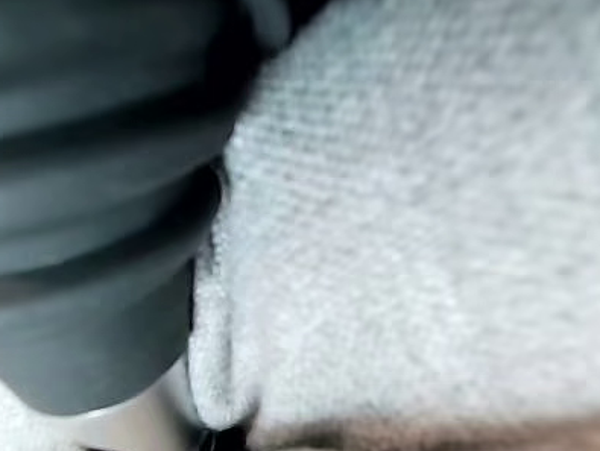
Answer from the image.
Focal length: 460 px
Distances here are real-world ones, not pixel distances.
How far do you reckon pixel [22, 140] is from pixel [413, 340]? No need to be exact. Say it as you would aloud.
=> Two inches.
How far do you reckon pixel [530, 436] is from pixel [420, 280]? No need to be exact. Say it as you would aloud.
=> One inch.
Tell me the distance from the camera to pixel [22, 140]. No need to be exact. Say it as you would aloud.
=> Two inches.
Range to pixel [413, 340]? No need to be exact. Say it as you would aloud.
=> Three inches.
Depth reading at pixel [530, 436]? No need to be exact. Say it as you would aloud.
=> Two inches.
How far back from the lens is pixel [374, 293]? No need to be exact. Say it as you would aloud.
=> Three inches.
